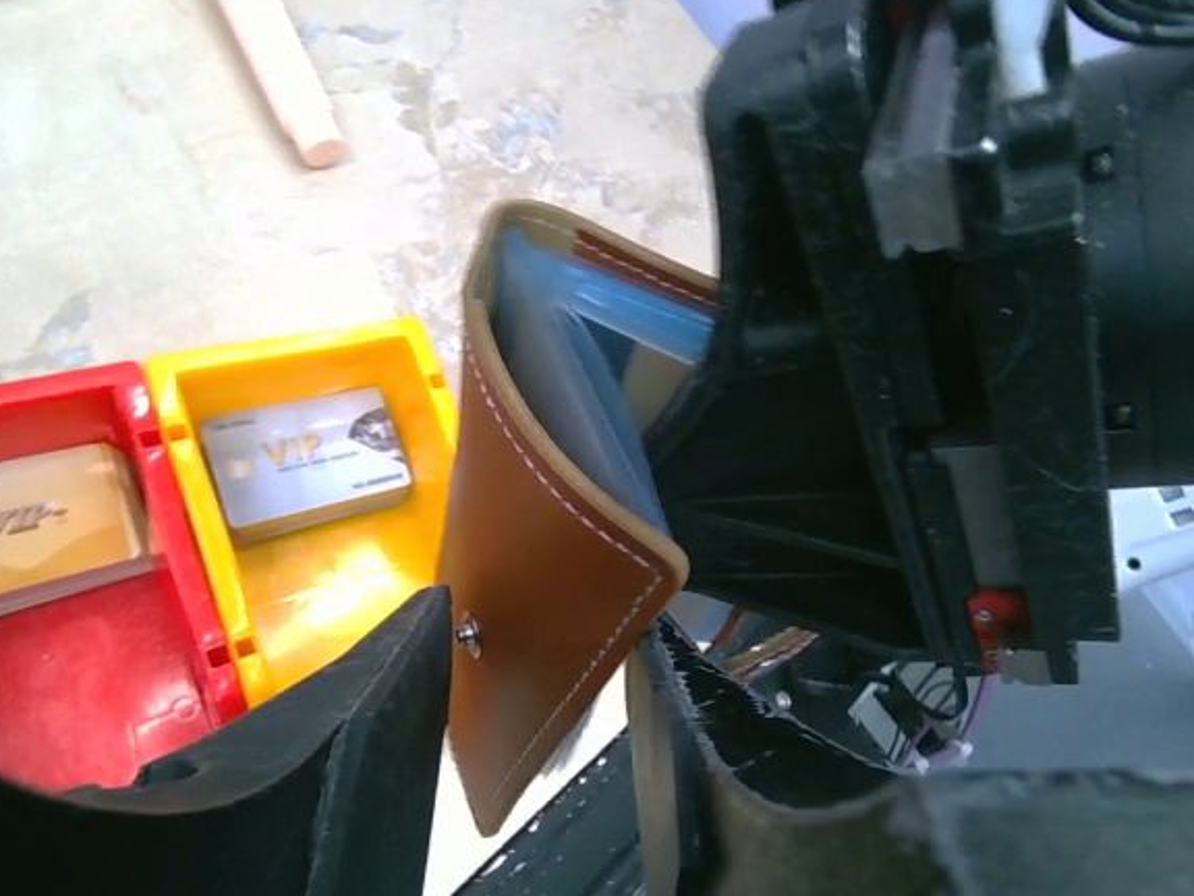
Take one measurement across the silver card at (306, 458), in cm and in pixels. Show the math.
Actual span ≈ 5.8 cm
Edge pixels: (291, 403), (323, 521)
Span in pixels = √((323 − 291)² + (521 − 403)²) = 122 px
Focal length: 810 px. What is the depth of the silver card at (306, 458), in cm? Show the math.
Distance = focal length × actual span ÷ span in pixels = 810 × 5.8 ÷ 122 = 38.5 cm
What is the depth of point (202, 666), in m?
0.292
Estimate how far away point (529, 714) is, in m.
0.138
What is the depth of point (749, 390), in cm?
11.8
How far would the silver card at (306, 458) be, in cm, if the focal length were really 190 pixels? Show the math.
Distance = focal length × actual span ÷ span in pixels = 190 × 5.8 ÷ 122 = 9.0 cm
